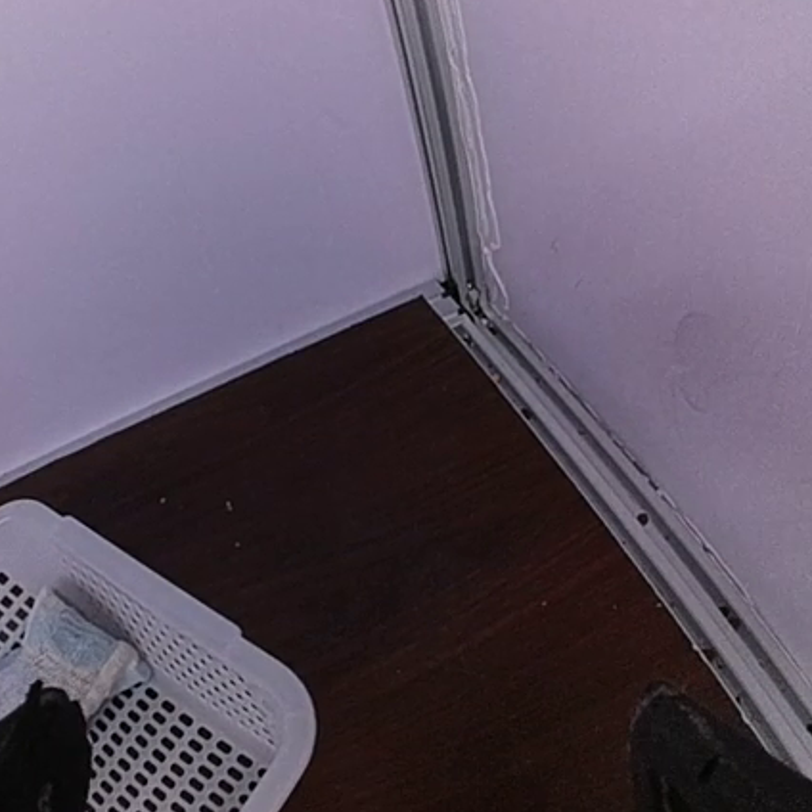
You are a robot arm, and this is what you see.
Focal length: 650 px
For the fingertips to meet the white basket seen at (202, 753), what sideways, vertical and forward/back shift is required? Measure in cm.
Left by 8.6 centimeters, down by 24.5 centimeters, forward by 15.6 centimeters.
